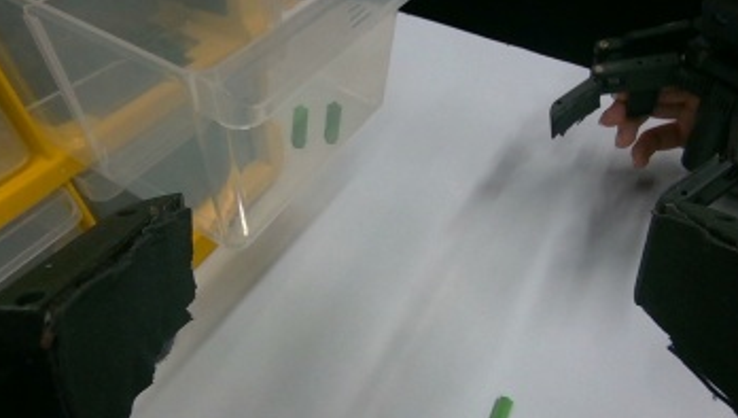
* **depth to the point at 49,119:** 17.3 centimetres.
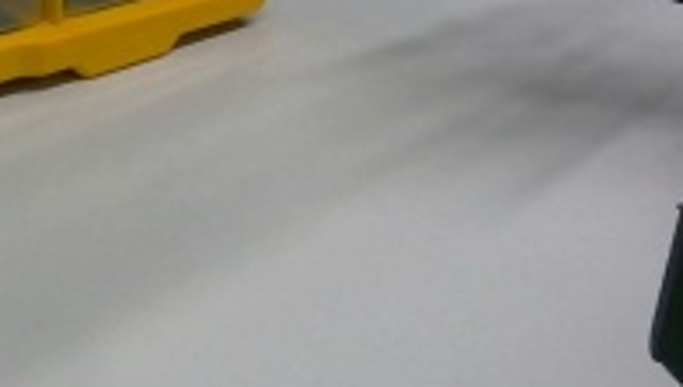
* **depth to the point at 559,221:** 30.7 centimetres.
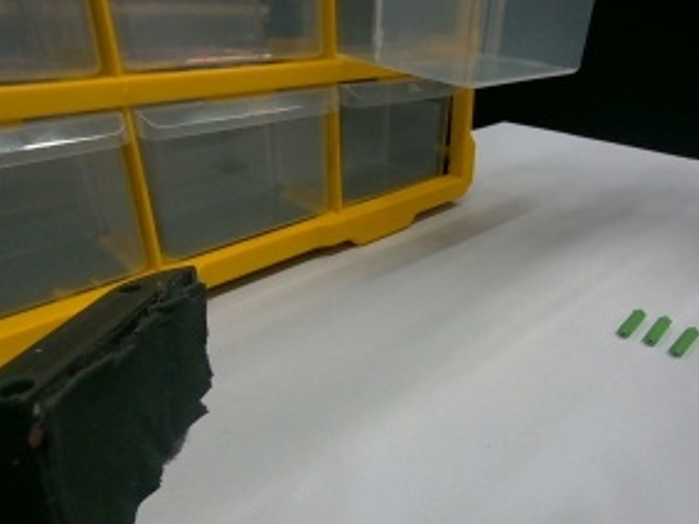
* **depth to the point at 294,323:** 28.6 centimetres.
